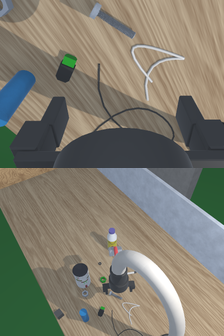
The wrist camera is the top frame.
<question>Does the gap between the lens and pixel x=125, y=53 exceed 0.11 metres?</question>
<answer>yes</answer>
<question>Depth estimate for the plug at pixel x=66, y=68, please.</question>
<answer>about 0.260 metres</answer>
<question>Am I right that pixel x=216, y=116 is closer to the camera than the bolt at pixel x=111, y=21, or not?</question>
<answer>no</answer>
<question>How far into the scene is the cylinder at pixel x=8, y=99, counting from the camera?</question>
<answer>about 0.228 metres</answer>
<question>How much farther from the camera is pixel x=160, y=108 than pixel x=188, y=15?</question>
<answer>about 0.083 metres</answer>
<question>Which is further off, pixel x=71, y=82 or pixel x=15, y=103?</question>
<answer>pixel x=71, y=82</answer>
